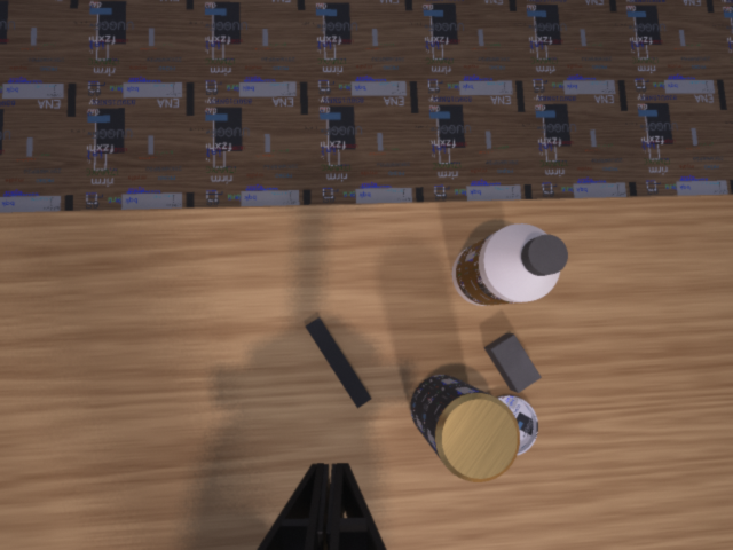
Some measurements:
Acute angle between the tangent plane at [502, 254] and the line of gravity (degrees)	35 deg
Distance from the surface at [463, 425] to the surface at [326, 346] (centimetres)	16.6 cm
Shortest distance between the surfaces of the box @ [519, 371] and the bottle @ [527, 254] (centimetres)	3.3 cm
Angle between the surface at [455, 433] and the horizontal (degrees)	0 deg
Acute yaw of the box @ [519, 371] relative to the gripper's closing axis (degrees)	59 deg
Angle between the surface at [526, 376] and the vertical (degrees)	90 deg
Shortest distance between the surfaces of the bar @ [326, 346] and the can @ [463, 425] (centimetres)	4.0 cm
